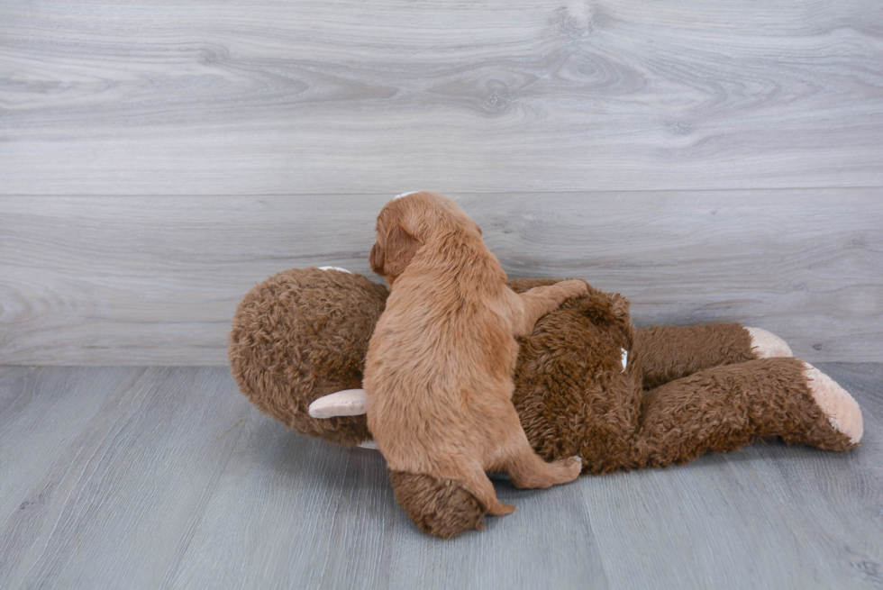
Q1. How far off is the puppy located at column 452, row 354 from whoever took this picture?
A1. I'd estimate 0.641m.

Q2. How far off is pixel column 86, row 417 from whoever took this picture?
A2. I'd estimate 0.841m.

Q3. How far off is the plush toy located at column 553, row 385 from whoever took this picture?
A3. I'd estimate 0.707m.

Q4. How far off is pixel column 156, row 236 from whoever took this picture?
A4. I'd estimate 0.866m.

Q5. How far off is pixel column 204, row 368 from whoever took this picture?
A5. I'd estimate 0.932m.

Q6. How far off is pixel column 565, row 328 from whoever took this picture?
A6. I'd estimate 0.720m.

